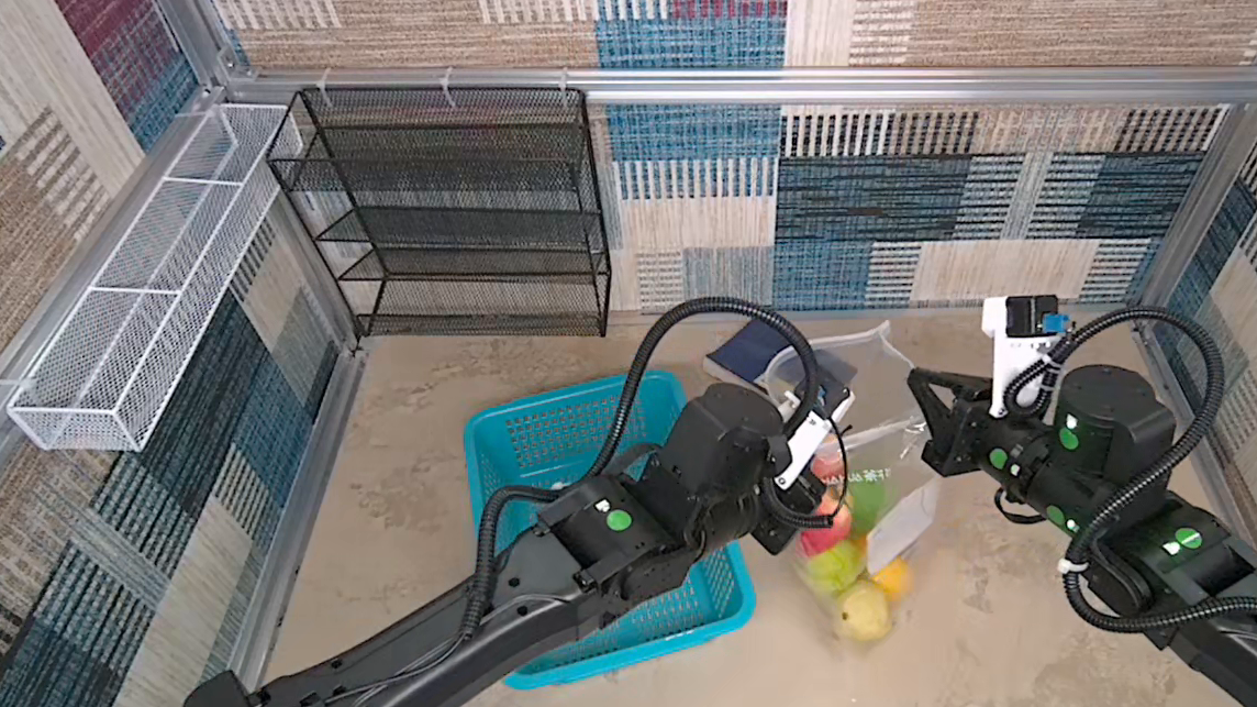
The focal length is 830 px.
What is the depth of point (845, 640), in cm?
85.9
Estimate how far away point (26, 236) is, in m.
0.692
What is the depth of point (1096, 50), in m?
0.956
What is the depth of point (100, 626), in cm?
76.6
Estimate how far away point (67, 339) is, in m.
0.688
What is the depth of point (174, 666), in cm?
86.6
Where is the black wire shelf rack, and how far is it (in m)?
(479, 210), 1.117 m
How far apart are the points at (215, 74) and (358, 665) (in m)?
0.784
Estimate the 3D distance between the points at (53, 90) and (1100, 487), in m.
0.903
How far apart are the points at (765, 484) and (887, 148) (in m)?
0.607
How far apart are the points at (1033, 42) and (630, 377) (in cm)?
67.0
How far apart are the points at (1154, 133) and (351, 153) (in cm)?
100.5
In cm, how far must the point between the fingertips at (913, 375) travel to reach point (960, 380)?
7.2
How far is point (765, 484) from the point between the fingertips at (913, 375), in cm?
18.6
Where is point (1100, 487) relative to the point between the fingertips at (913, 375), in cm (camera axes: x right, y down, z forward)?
8.1, 7.9, -17.8
